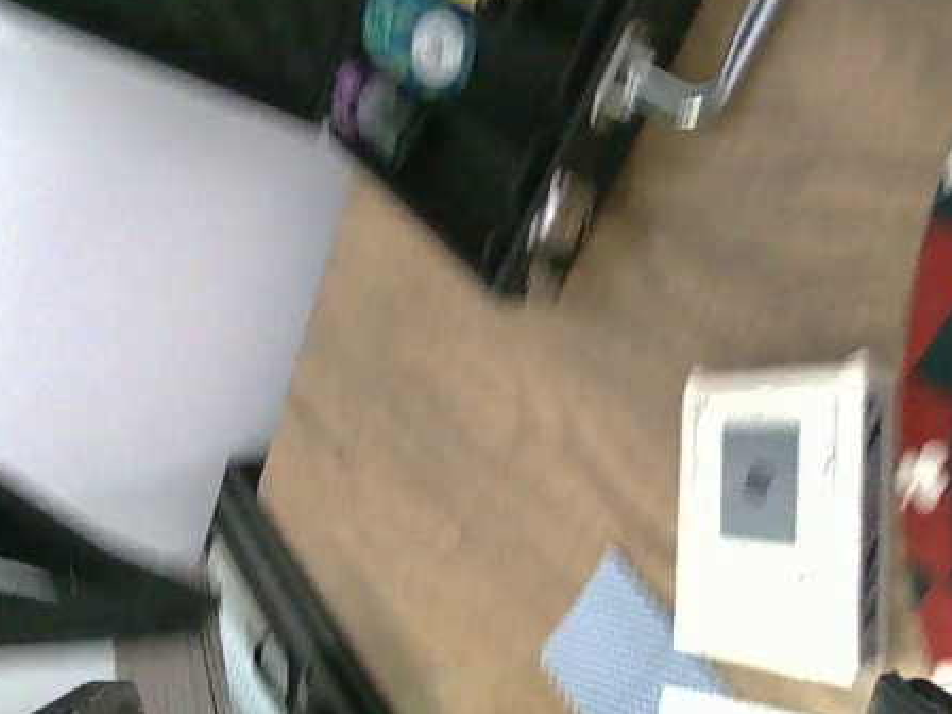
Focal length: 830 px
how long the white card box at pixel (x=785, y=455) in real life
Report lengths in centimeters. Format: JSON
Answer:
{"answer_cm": 9.4}
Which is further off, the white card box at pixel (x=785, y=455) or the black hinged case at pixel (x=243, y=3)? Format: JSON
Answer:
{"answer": "black hinged case"}
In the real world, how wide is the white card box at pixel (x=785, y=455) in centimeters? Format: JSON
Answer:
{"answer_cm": 6.6}
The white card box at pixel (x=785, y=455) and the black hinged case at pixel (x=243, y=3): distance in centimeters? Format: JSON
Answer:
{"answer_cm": 38.3}
